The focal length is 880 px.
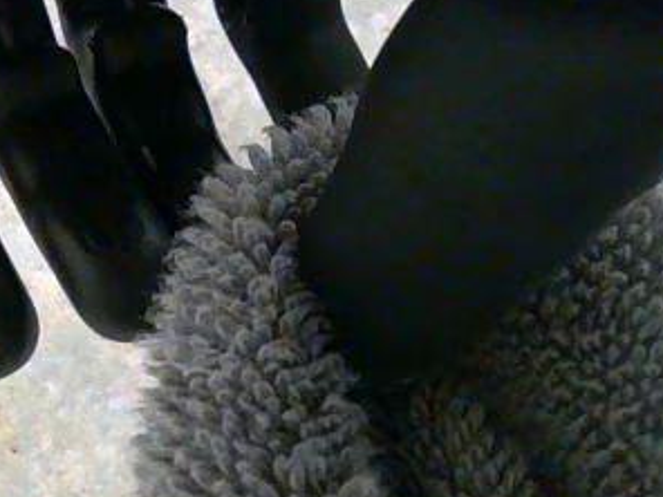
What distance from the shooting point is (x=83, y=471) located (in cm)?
61.7

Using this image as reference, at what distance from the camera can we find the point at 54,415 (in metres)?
0.62

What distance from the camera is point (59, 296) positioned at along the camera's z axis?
0.65m

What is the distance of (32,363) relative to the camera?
62.9 centimetres

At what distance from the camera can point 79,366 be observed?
636mm

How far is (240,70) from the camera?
2.414 feet

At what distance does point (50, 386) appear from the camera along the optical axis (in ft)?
2.06

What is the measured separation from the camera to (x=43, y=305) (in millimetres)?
642
